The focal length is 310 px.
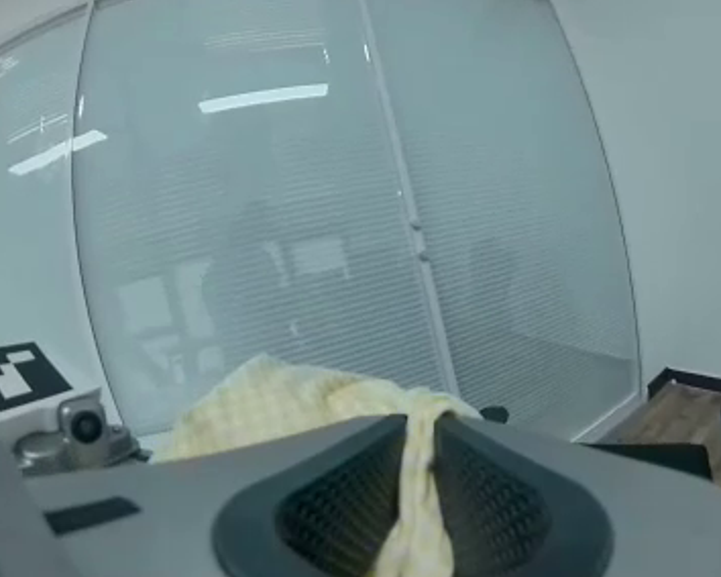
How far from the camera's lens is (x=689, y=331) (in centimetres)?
94.4

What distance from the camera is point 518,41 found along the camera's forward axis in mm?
1056

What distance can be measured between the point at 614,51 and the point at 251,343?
2053mm

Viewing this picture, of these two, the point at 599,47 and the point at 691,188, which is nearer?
the point at 691,188

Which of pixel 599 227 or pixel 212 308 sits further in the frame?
pixel 599 227

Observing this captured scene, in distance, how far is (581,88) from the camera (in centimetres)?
110.5

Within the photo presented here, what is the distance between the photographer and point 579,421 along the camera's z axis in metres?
1.121

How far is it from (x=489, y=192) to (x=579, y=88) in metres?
0.871

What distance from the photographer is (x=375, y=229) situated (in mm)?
990

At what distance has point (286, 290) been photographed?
0.958 m

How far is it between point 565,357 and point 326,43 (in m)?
1.568

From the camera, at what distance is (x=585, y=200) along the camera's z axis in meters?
1.106

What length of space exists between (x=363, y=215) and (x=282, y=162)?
31.2 centimetres

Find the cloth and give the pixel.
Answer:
(394,573)

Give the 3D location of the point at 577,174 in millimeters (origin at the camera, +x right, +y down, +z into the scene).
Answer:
(953, -517, 1099)

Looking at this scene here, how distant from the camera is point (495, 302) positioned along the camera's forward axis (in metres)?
1.048

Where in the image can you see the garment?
(290,398)

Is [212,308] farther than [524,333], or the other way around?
[524,333]

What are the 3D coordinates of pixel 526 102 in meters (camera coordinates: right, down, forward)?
(0.684, -0.809, 1.062)
